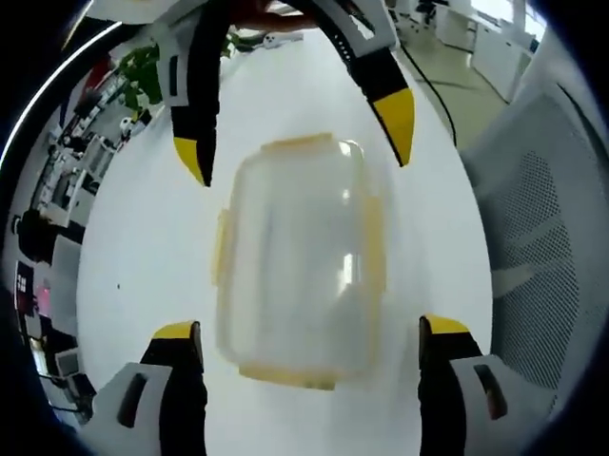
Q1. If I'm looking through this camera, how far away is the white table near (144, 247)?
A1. 26.9 centimeters or so.

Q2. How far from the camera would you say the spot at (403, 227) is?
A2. It's roughly 18.4 centimeters from the lens.

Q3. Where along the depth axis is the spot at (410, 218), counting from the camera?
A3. Estimated at 18.5 centimeters.

